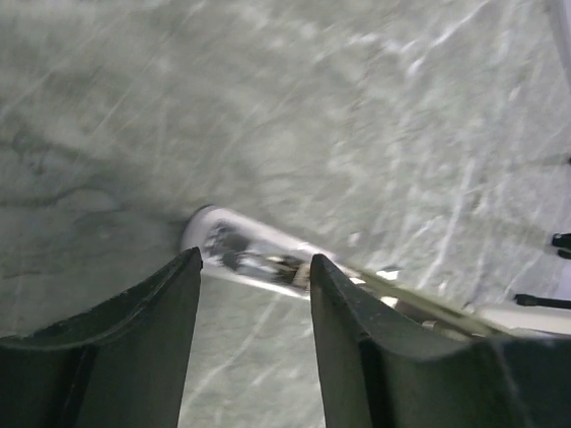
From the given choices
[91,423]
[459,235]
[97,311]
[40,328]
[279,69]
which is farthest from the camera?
[459,235]

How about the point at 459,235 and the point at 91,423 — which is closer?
the point at 91,423

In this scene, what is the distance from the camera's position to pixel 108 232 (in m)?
0.15

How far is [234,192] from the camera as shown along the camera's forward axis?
7.19 inches

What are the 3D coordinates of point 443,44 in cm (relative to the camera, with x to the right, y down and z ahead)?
(10.9, -11.7, 27.5)

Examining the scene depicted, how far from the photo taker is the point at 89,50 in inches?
4.97

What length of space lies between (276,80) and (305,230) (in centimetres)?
8.4

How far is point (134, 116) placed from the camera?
142 mm

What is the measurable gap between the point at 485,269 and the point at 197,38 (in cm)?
43.6

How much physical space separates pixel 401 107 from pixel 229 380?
197mm

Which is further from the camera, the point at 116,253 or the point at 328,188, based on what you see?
the point at 328,188

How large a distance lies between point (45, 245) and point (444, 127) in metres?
0.28

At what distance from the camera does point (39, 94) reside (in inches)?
4.71

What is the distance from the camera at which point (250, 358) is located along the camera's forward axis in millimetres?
221

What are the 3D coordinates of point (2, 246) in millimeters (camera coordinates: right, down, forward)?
(-91, 11, 123)

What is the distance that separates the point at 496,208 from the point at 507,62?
0.16m

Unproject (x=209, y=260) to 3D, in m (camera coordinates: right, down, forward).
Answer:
(-0.035, 0.021, 0.180)

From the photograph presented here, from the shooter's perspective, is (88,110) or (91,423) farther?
(88,110)

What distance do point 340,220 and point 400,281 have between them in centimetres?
11.0

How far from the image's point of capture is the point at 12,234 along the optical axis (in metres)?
0.12

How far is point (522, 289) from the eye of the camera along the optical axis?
0.62m

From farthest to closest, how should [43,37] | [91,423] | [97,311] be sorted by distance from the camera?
[43,37]
[97,311]
[91,423]

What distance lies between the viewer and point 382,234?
28.5 centimetres
